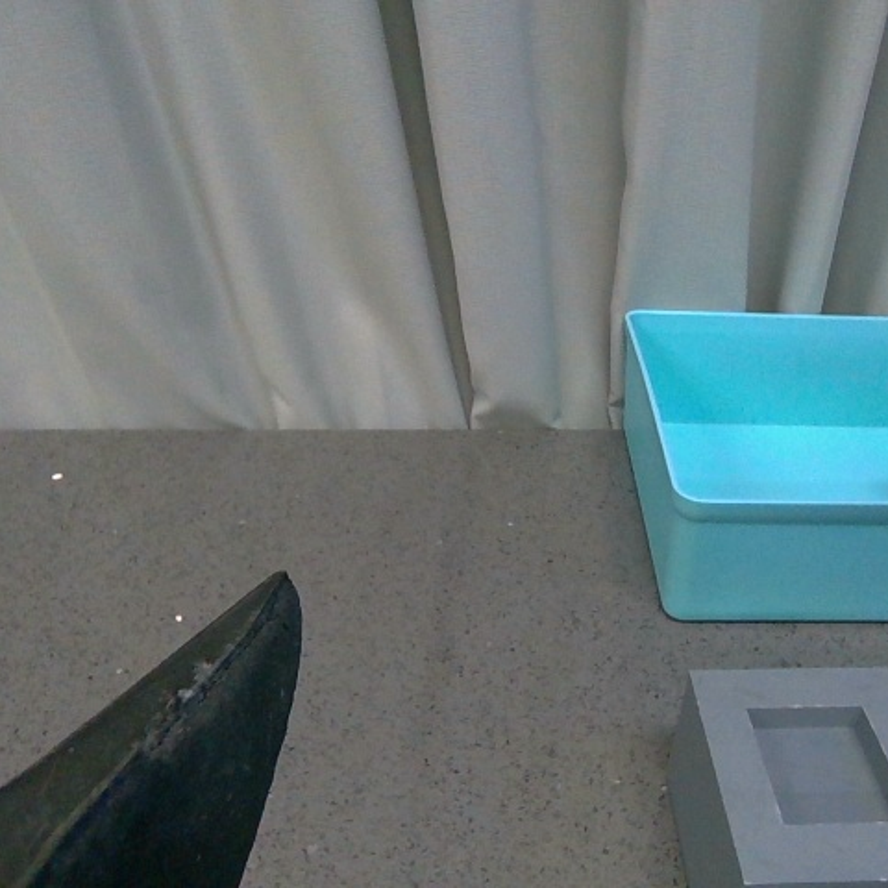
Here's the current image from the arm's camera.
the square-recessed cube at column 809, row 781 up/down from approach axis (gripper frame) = down: 7.6 in
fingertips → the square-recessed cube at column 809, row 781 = 9.6 in
